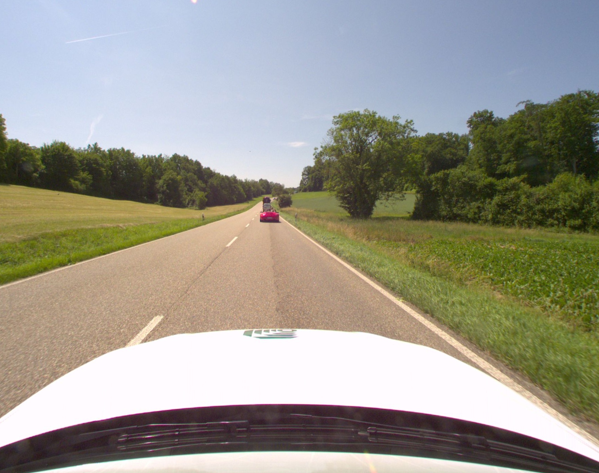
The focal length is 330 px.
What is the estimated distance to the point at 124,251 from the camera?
10.8 metres

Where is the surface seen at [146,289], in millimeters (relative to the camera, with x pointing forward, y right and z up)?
(5861, -2813, -957)

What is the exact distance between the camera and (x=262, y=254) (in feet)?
34.2

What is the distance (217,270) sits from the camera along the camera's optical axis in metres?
7.82

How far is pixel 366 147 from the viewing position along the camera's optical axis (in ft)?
200

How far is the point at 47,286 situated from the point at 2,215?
13.0m

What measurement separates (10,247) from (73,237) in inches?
133

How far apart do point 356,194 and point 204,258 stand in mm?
53390

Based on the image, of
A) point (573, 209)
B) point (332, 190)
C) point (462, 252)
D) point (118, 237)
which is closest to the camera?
point (118, 237)

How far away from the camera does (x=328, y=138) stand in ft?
213

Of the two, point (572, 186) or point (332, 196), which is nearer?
point (572, 186)

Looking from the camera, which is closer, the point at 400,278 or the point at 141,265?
the point at 400,278

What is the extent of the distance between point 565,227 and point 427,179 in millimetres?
20859

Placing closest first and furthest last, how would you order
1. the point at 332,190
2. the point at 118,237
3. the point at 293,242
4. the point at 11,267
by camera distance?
the point at 11,267 → the point at 293,242 → the point at 118,237 → the point at 332,190

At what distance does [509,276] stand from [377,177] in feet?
157

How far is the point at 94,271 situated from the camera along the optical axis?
730 cm

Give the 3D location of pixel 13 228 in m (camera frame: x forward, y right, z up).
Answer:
(11.14, -10.55, 0.25)

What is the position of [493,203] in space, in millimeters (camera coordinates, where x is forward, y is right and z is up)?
(49500, 27077, 4768)

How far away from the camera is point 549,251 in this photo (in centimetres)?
2456

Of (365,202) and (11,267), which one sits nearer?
(11,267)

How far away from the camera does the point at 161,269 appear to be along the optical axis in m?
7.79

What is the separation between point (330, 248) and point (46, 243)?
32.7 ft

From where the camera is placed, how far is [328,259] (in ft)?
31.8
